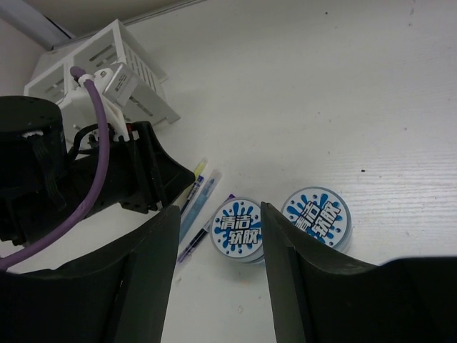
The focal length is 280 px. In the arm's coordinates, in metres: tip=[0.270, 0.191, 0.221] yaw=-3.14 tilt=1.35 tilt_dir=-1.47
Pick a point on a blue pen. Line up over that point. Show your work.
Blue pen: at (188, 221)
Spot straight below the gripper: (297, 262)
Gap right in the picture ≈ -0.142 m
Gap up in the picture ≈ 0.064 m
Picture right, in the arm's axes = (cos(yaw), sin(yaw)) = (cos(-3.14), sin(-3.14)) = (-1.000, -0.002)
Picture up, in the arm's axes = (-sin(yaw), cos(yaw)) = (0.002, -1.000)
Move = gap right × picture right + gap up × picture up = -0.142 × (-1.000, -0.002) + 0.064 × (0.002, -1.000) = (0.142, -0.064) m
New position = tip + move = (0.270, 0.191) + (0.142, -0.064) = (0.412, 0.127) m
Distance to move = √(0.142² + (-0.064)²) = 0.156 m
Lined up before the move (within 0.02 m)? 0.156 ≥ 0.02, so no
